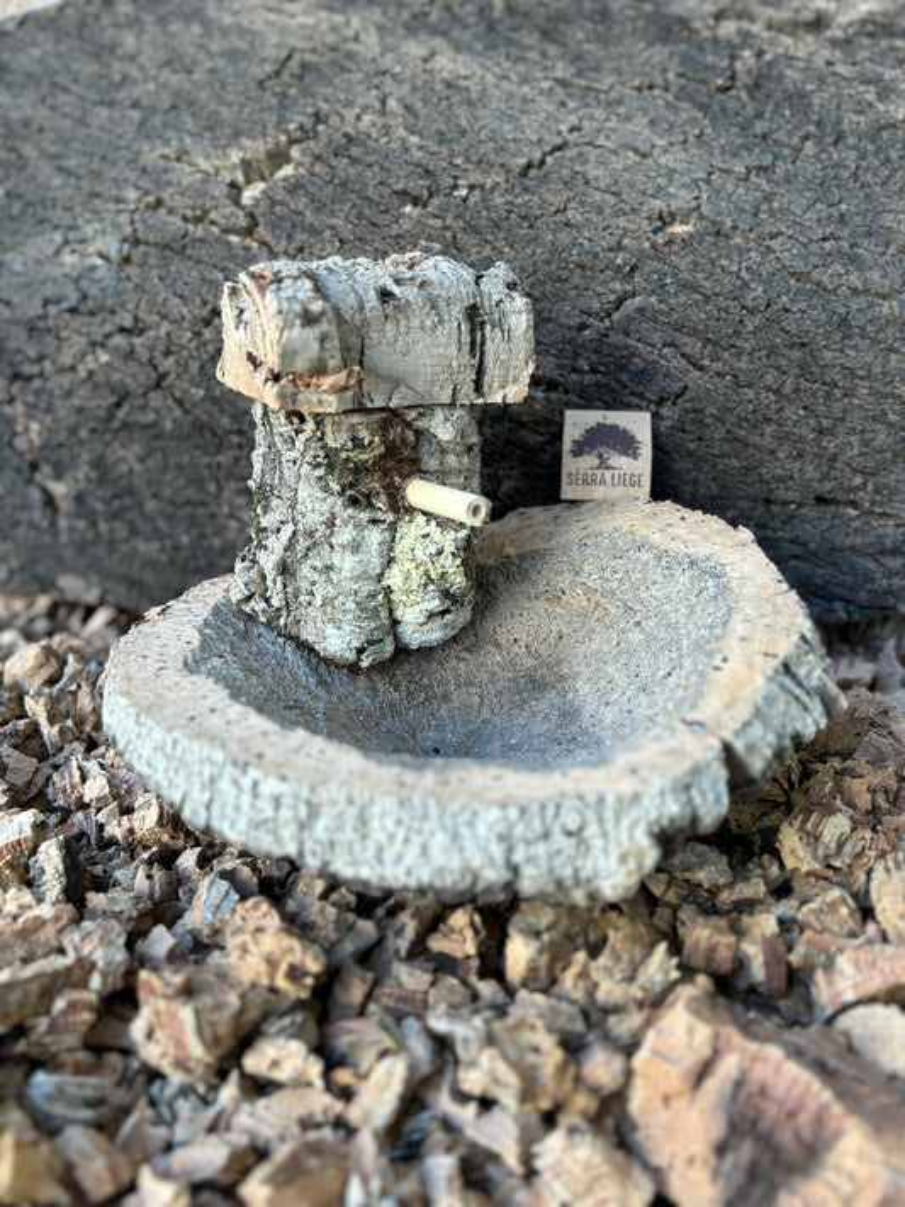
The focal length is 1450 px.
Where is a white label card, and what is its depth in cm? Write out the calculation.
Location: (607, 455)
Edges: (561, 489), (649, 423)
Span in pixels = √((649 - 561)² + (489 - 423)²) = 110 px
True span ≈ 3.7 cm
Depth = focal length × true span / span in pixels = 1450 × 3.7 / 110 = 48.8 cm
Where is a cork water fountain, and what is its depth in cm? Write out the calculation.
Location: (450, 622)
Edges: (221, 377), (700, 830)
Span in pixels = √((700 - 221)² + (830 - 377)²) = 659 px
True span ≈ 18.3 cm
Depth = focal length × true span / span in pixels = 1450 × 18.3 / 659 = 40.3 cm
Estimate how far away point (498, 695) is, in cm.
43.8
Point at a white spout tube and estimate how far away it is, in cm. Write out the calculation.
Location: (449, 501)
Edges: (406, 488), (489, 515)
Span in pixels = √((489 - 406)² + (515 - 488)²) = 87 px
True span ≈ 2.4 cm
Depth = focal length × true span / span in pixels = 1450 × 2.4 / 87 = 40.0 cm
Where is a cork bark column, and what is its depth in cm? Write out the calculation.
Location: (367, 438)
Edges: (340, 662), (391, 258)
Span in pixels = √((391 - 340)² + (662 - 258)²) = 407 px
True span ≈ 11.6 cm
Depth = focal length × true span / span in pixels = 1450 × 11.6 / 407 = 41.3 cm
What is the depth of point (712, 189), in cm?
46.4
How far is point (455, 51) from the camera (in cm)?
47.8
